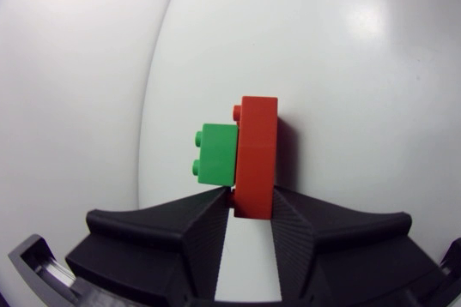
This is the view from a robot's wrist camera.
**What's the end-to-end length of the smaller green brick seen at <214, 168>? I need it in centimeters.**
That's around 3.5 cm.

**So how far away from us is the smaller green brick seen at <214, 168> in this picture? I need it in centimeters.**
11.3 cm, roughly.

